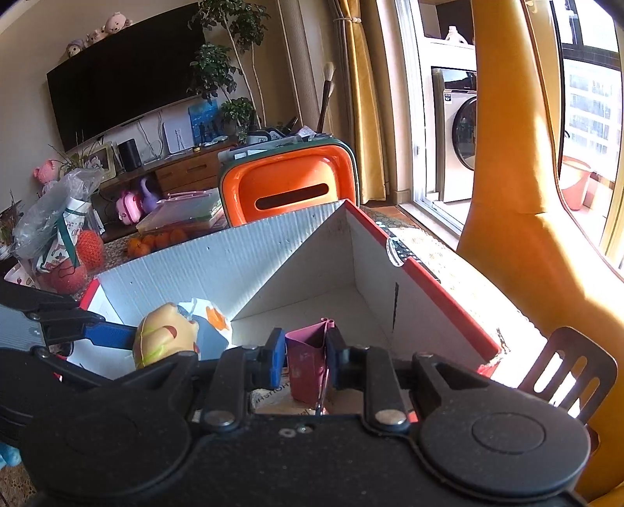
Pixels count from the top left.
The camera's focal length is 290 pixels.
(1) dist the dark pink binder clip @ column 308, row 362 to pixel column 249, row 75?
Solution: 180.6 centimetres.
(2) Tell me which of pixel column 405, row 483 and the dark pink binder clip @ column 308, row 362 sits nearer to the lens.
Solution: Pixel column 405, row 483.
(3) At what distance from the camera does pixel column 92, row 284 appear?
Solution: 23.3 centimetres.
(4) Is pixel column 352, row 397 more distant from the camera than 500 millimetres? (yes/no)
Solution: No.
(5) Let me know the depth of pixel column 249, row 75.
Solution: 145.1 centimetres.
